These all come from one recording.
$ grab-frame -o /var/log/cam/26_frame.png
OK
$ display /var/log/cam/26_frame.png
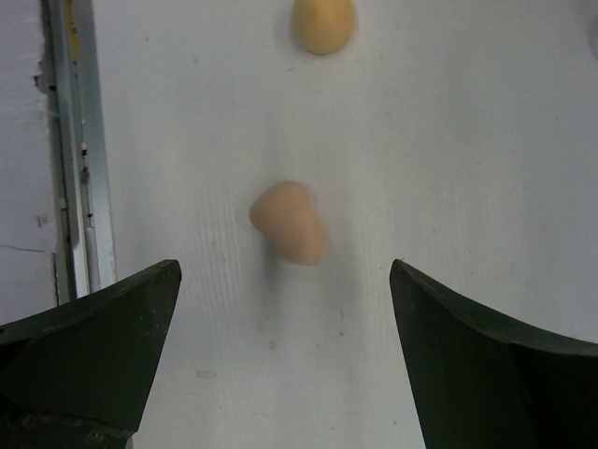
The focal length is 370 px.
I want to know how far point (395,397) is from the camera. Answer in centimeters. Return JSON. {"estimate_cm": 25.2}
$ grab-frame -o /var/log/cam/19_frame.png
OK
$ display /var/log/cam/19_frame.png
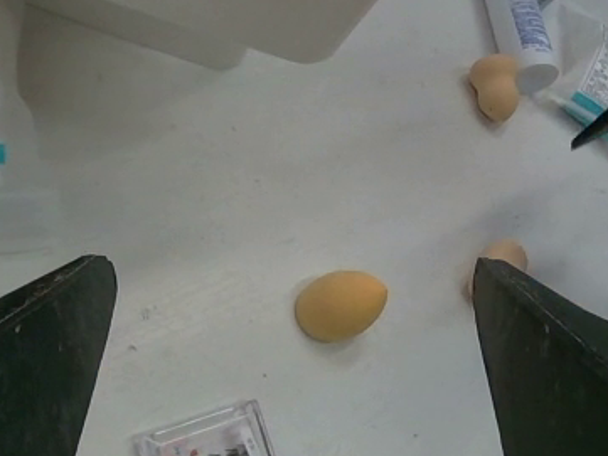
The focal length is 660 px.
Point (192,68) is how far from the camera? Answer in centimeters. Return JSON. {"estimate_cm": 43.7}
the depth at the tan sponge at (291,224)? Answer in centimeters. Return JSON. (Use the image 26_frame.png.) {"estimate_cm": 21.9}
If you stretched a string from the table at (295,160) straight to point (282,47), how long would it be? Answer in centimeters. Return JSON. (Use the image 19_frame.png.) {"estimate_cm": 17.7}
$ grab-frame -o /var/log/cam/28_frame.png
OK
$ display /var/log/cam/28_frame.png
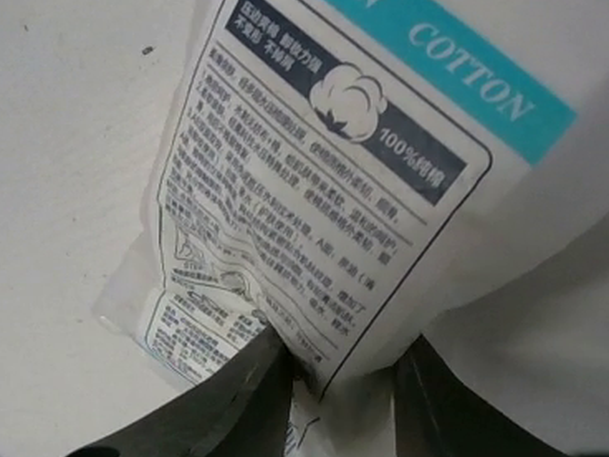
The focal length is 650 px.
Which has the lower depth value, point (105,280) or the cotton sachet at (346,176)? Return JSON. {"estimate": "cotton sachet at (346,176)"}
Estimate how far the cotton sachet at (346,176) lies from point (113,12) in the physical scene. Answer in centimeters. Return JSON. {"estimate_cm": 11.0}
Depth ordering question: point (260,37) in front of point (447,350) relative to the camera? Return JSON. {"estimate": true}
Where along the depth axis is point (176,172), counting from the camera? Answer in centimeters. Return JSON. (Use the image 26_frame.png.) {"estimate_cm": 25.3}
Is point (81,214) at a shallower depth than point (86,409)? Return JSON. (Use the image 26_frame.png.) {"estimate": false}
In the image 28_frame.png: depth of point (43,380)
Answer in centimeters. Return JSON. {"estimate_cm": 27.5}
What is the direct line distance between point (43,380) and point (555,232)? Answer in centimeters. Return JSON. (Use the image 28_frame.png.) {"estimate_cm": 23.0}
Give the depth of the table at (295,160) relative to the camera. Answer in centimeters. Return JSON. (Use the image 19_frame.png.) {"estimate_cm": 44.4}
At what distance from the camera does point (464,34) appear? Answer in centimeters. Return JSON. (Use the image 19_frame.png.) {"estimate_cm": 58.5}
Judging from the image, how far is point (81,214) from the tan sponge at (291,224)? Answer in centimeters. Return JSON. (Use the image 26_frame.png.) {"estimate_cm": 15.6}
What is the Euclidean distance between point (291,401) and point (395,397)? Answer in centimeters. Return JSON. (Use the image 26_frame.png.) {"estimate_cm": 7.2}
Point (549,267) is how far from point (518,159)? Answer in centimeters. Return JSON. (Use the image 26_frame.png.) {"estimate_cm": 7.6}
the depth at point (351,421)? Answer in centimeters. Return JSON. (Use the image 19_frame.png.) {"estimate_cm": 38.6}
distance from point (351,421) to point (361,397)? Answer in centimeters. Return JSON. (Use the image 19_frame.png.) {"estimate_cm": 1.6}
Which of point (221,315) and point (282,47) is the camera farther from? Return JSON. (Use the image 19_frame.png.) {"estimate": "point (221,315)"}
